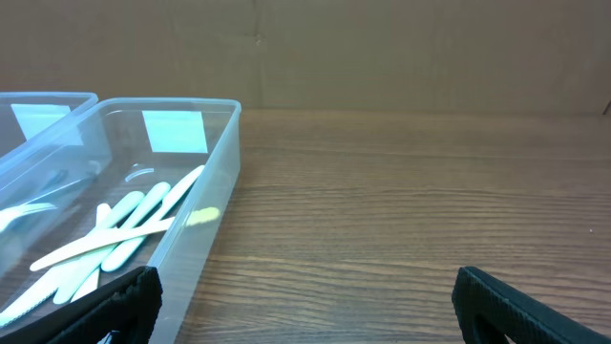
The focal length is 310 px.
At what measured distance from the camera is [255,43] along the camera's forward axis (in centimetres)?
55.1

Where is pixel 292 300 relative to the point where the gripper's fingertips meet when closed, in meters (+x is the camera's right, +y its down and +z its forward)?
(-0.009, 0.080, 0.179)

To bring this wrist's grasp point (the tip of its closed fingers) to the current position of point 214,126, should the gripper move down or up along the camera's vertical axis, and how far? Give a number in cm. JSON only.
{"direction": "up", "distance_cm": 9.4}

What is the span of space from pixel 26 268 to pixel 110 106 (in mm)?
203

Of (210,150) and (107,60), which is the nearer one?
(210,150)

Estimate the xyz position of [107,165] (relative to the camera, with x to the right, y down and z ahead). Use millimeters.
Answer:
(-273, -7, 430)

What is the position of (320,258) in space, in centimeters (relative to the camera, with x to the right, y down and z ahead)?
(1.8, 8.8, 31.2)

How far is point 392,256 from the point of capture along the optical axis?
31.3 cm

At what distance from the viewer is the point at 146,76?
0.599 meters

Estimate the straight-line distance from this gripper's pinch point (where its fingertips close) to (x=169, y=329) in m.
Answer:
0.198

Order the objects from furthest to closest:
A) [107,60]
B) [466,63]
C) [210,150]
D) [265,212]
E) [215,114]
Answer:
[107,60] > [466,63] > [210,150] > [215,114] > [265,212]

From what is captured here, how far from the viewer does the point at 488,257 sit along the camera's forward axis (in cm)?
31.1

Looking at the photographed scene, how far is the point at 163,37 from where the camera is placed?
0.555 m

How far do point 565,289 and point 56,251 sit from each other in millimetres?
485

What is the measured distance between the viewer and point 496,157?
467mm

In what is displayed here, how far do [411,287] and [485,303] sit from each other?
0.225 meters

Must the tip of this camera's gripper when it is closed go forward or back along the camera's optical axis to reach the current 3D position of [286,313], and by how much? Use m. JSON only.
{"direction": "forward", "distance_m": 0.169}

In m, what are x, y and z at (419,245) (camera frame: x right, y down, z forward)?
(0.123, 0.078, 0.325)

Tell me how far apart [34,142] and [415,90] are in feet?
1.857

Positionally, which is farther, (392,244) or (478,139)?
(478,139)

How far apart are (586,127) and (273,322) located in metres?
0.635

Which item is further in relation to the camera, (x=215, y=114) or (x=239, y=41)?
(x=239, y=41)

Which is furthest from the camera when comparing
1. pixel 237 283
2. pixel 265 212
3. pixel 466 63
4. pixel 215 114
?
pixel 466 63

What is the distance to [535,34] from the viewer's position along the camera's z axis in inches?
20.12

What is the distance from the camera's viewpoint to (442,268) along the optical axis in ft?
0.987

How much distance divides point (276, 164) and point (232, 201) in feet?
0.313

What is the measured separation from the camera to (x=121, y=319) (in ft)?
0.254
